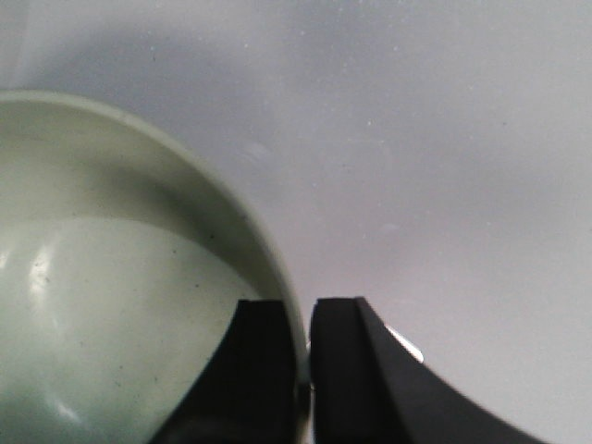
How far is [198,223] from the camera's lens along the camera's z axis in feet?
0.484

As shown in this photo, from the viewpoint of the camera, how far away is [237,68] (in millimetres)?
158

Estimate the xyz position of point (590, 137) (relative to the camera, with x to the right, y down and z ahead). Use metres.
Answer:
(0.097, -0.024, 0.150)

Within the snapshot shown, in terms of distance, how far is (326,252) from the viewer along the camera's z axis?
16.3 cm

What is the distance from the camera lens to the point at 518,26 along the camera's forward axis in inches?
5.84

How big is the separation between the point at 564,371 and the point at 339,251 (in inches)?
3.46

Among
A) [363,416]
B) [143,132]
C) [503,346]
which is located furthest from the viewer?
[503,346]

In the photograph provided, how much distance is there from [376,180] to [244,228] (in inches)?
1.92

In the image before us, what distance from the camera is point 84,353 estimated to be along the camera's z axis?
0.488 feet

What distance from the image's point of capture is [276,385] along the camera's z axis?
0.079 meters

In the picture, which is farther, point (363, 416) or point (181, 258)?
point (181, 258)

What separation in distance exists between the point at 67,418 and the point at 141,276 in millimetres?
49

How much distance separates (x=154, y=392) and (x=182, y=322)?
24 millimetres

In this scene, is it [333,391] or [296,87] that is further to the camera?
[296,87]

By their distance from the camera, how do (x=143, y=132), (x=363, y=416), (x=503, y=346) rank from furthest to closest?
(x=503, y=346)
(x=143, y=132)
(x=363, y=416)

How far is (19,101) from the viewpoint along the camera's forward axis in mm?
121

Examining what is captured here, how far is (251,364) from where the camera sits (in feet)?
0.279

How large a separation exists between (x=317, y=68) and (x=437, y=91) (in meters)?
0.041

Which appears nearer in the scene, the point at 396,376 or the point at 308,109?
the point at 396,376

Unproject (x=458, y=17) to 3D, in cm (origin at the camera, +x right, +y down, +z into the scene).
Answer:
(5.4, -6.3, 15.0)

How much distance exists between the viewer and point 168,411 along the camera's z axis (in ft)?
0.481

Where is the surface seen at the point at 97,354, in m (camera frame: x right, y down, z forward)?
(-0.063, 0.046, 0.149)

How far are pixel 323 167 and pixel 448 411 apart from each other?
0.101m
